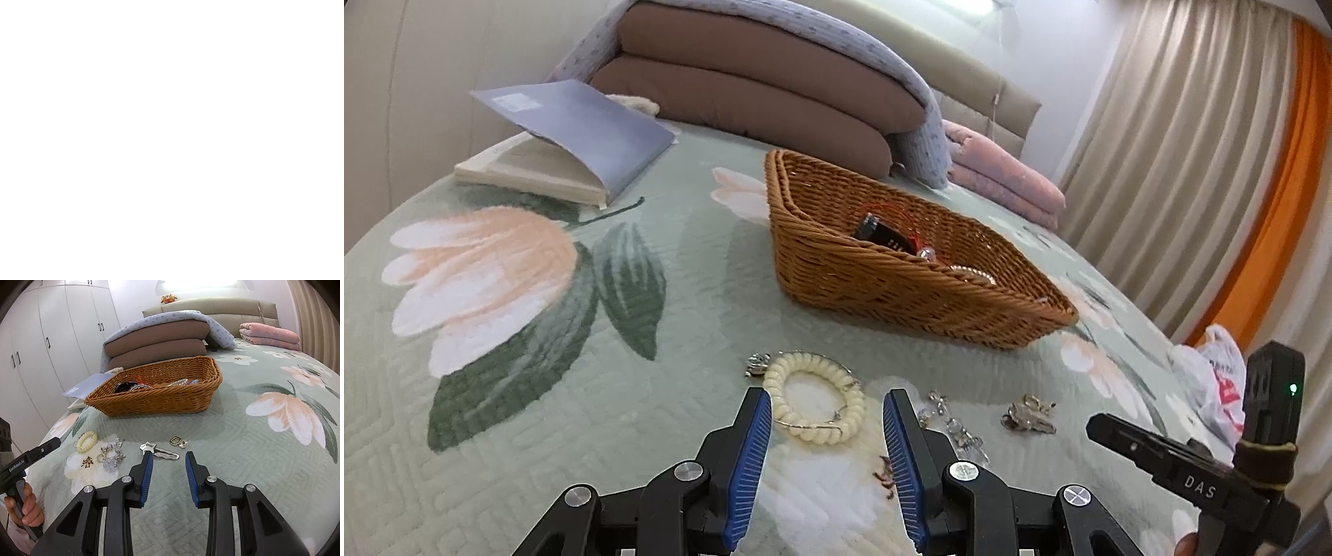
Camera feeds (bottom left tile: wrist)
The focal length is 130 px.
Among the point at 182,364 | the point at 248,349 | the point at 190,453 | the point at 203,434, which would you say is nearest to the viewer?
the point at 190,453

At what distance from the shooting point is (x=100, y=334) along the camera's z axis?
1274 millimetres

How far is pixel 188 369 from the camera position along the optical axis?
1.048 feet

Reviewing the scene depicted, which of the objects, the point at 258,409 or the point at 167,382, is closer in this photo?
the point at 258,409

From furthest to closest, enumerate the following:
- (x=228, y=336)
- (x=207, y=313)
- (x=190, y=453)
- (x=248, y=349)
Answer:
(x=207, y=313) > (x=248, y=349) > (x=228, y=336) > (x=190, y=453)

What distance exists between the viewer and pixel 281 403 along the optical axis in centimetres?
18.5

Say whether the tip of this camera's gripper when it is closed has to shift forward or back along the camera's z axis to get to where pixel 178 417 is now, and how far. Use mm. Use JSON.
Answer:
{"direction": "forward", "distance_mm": 97}

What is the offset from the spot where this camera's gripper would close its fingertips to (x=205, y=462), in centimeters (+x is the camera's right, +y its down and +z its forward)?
(4.1, 1.2, 1.6)

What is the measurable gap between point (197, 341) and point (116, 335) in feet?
1.547

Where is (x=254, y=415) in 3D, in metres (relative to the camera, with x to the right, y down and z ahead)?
(0.140, -0.009, 0.182)

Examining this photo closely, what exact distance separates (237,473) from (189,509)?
0.065 m

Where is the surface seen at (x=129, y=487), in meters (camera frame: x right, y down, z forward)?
(-0.025, 0.041, 0.070)

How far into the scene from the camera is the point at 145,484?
0.253ft

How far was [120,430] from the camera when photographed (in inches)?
9.23

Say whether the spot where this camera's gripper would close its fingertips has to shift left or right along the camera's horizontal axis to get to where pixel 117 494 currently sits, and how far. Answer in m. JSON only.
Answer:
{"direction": "left", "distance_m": 0.031}

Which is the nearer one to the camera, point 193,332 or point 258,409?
point 258,409

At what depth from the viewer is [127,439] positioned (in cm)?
21.2

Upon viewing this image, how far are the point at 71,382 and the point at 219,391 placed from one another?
4.497 feet

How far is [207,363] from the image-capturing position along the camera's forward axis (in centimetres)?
28.4

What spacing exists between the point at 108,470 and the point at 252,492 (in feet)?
0.582

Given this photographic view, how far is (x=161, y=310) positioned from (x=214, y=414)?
1789mm

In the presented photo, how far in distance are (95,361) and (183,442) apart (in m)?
1.635

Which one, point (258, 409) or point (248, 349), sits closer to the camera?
point (258, 409)

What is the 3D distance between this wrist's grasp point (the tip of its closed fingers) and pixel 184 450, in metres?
0.042

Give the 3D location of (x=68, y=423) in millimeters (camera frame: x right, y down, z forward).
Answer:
(-336, 7, 338)

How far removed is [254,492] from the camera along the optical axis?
61 mm

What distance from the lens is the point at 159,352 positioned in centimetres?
62.8
